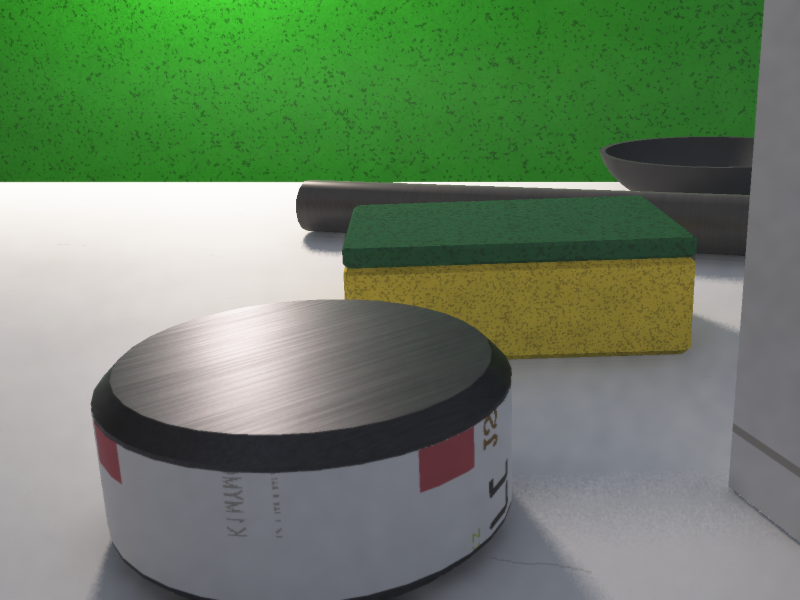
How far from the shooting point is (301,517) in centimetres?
15.5

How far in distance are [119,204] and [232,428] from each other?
1.395ft

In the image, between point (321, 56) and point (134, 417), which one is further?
point (321, 56)

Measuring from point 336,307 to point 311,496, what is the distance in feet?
0.244

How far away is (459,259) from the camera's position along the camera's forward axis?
0.888 feet

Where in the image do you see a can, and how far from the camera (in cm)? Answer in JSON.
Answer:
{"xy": [305, 450], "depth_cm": 15.3}

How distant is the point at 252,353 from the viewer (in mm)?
193

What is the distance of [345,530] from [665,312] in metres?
0.152

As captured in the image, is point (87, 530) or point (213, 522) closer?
point (213, 522)

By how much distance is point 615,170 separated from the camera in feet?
1.561

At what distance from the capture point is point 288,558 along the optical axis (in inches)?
6.17

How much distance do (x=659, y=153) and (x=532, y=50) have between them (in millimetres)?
302

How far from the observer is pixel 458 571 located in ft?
0.576

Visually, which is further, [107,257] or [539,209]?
[107,257]

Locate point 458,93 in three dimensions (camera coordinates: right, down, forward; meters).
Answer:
(0.052, -0.184, 0.828)

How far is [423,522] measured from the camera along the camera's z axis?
162mm

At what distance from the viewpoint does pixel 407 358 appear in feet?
0.612

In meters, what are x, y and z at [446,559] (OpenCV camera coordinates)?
(0.008, 0.047, 0.168)
